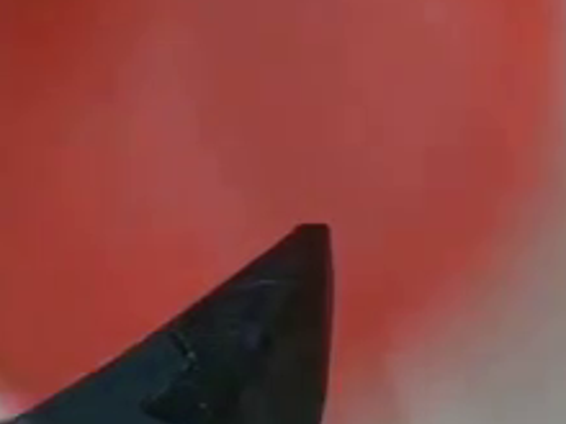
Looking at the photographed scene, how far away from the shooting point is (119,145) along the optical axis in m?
0.222

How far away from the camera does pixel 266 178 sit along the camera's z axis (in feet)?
0.692

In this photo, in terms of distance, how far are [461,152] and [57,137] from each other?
10.3 centimetres

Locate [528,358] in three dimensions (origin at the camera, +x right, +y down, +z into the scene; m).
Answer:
(0.057, 0.033, 0.189)

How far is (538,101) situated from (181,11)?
0.324ft

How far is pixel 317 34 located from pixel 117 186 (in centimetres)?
6.4

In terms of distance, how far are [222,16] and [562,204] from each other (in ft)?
0.332

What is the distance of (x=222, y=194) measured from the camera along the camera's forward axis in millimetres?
214

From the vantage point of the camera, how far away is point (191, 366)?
0.071 meters

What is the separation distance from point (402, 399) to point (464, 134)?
0.215 ft

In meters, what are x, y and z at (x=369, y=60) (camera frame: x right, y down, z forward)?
(0.022, -0.038, 0.206)

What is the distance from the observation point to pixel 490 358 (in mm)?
194

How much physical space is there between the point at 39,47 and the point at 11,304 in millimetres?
70

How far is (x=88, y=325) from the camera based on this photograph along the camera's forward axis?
0.195m

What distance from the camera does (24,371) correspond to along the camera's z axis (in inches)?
7.06

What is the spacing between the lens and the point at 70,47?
22.5 centimetres

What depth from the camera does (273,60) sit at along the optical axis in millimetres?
215

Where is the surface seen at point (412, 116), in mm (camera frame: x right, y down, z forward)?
(32, -23, 200)
